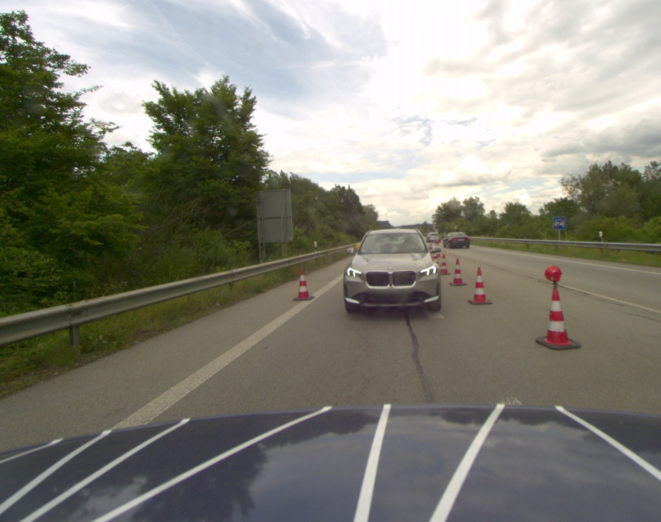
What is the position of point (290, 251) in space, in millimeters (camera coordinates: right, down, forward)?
(-1813, -501, 17681)

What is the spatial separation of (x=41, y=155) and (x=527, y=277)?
13177 millimetres

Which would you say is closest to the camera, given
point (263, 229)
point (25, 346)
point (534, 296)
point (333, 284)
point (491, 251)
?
point (25, 346)

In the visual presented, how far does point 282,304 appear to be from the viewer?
859 cm

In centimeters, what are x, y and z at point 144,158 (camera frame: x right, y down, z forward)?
(-536, -309, 1092)

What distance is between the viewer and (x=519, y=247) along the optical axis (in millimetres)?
24144

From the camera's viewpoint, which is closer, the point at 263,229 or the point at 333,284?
the point at 333,284

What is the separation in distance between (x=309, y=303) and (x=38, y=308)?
194 inches

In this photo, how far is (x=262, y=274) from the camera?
416 inches

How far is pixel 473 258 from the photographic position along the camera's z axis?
1820 centimetres

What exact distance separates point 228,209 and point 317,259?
4.40m

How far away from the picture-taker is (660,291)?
7.06 metres

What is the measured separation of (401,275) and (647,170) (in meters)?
76.1

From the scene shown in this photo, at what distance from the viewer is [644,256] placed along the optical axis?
1307 cm

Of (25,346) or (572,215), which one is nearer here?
(25,346)

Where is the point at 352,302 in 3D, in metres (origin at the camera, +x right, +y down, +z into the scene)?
(0.45, 0.70, 5.85)

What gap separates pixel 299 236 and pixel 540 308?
16937 millimetres

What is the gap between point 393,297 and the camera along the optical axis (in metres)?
5.66

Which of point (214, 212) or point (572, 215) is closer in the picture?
point (214, 212)

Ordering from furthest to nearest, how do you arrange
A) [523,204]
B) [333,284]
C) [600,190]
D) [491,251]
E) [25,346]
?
[523,204]
[600,190]
[491,251]
[333,284]
[25,346]

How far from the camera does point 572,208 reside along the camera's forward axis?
1614 inches

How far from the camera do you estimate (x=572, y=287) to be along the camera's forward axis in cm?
822

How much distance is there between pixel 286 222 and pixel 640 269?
1455 cm
